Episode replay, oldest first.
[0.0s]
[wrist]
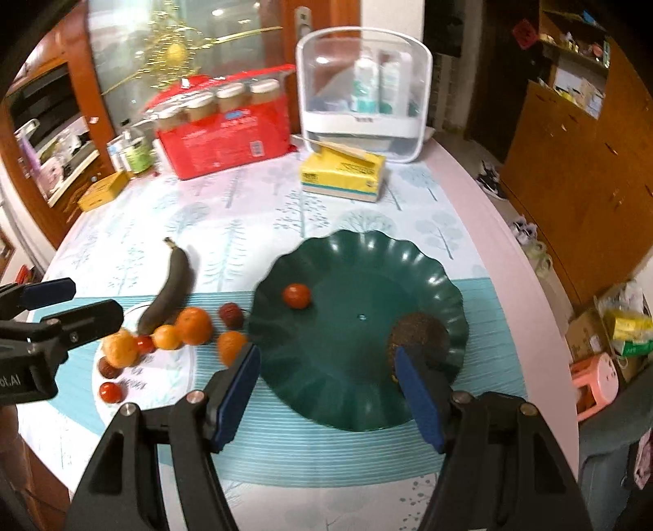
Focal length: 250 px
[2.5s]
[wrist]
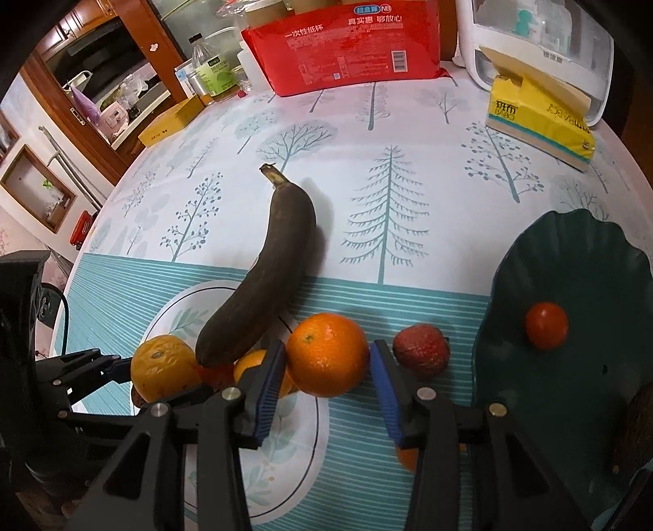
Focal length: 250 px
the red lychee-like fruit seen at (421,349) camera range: 112 millimeters
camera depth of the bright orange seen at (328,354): 110 millimeters
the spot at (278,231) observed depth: 159 millimeters
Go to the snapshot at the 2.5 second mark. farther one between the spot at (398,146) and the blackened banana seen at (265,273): The spot at (398,146)
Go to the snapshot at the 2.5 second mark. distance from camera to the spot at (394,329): 145 millimeters
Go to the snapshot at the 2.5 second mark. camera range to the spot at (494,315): 107 millimeters
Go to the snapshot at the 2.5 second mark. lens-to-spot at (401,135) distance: 218 millimeters
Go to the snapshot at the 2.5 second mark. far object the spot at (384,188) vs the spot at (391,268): The spot at (384,188)
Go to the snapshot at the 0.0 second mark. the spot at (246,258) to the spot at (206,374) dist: 168 millimeters
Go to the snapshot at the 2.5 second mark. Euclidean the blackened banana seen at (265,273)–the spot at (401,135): 198 millimeters
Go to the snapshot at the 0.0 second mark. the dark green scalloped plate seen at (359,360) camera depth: 246 millimeters
